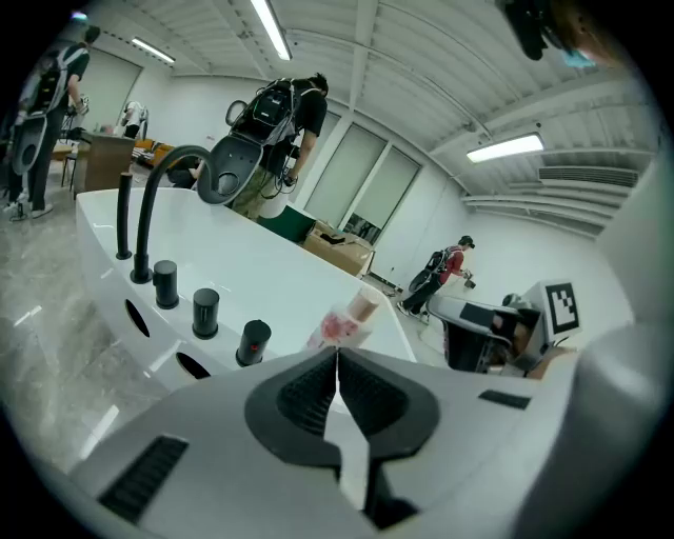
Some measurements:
I need to know: is the spot at (438, 168) nearer the camera than the spot at (483, 258) is?
A. Yes
B. No
-> B
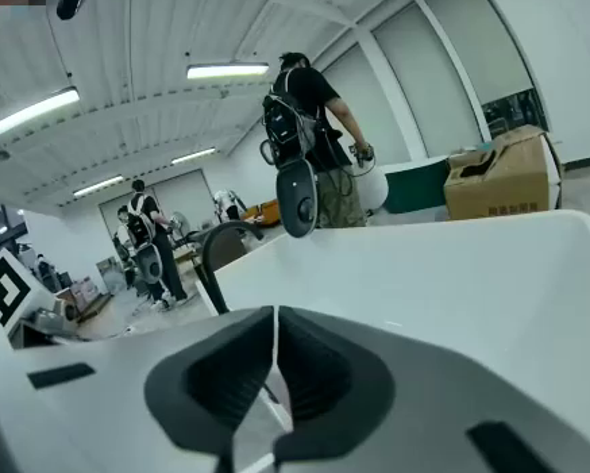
I need to know: is the spot at (336, 292) nearer the camera than the spot at (127, 331) is?
A. Yes
B. No
-> A
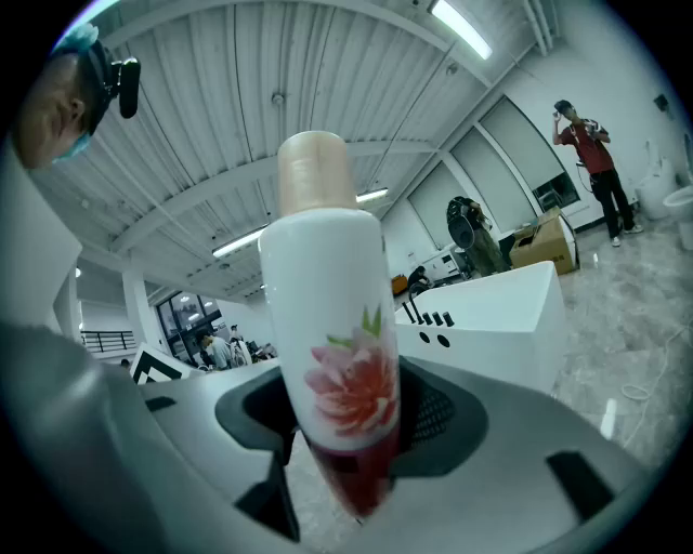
I need to know: is the spot at (456, 276) nearer the camera than the spot at (393, 195) is?
A. Yes
B. No
-> A
